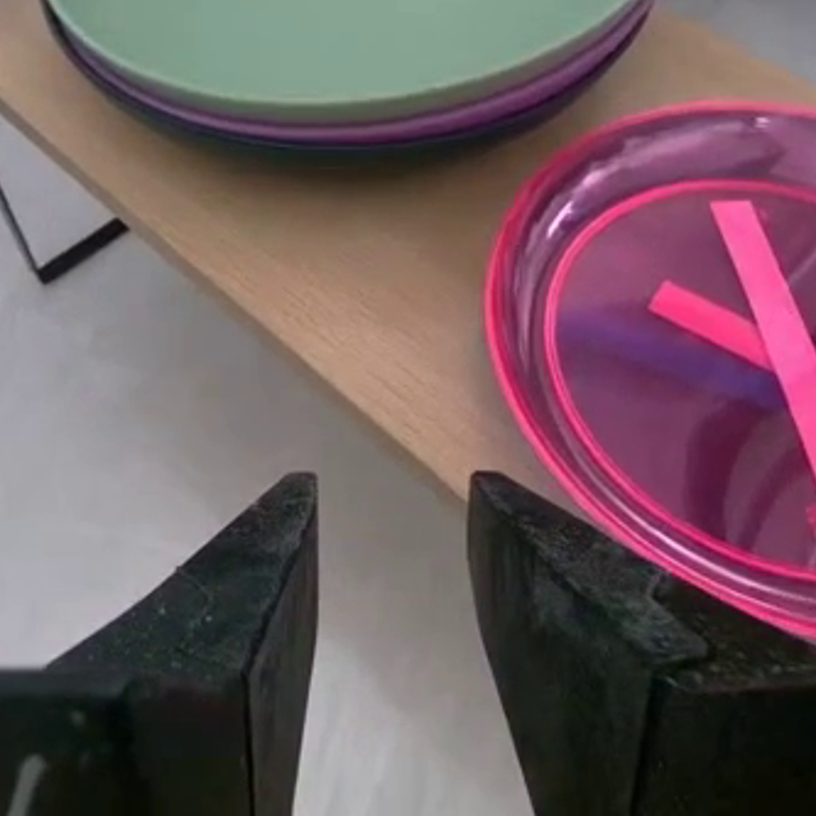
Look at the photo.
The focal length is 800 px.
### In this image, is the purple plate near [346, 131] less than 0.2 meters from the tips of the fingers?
yep

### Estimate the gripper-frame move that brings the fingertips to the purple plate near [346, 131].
0.005 meters left, 0.047 meters up and 0.122 meters forward

